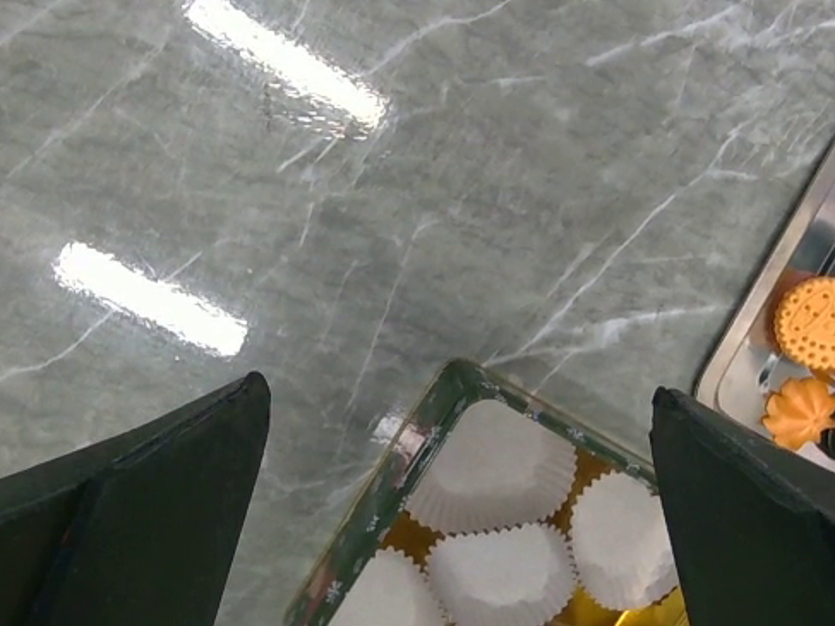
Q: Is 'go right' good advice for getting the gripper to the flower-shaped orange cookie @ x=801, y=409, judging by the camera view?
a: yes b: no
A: a
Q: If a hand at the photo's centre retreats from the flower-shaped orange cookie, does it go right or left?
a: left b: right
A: a
